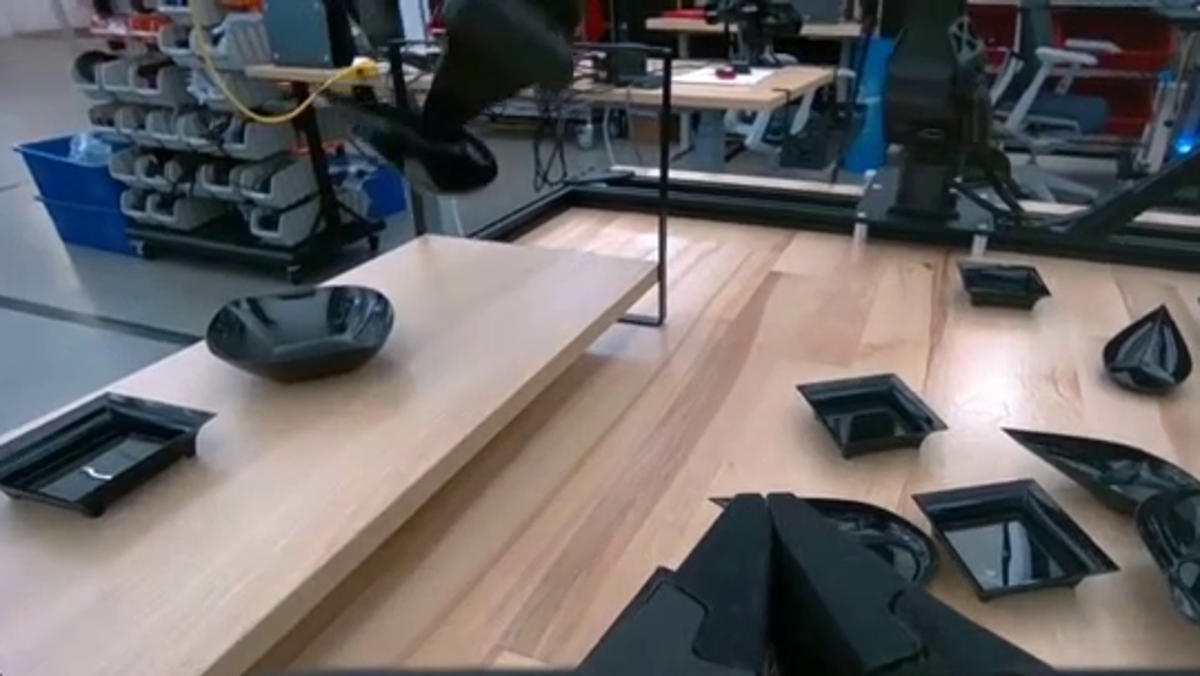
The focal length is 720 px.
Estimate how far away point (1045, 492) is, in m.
0.334
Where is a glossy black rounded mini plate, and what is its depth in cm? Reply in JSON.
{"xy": [305, 334], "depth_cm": 37.4}
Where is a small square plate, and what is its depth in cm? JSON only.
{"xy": [878, 419], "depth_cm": 39.8}
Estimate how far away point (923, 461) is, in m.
0.379
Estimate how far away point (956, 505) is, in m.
0.330
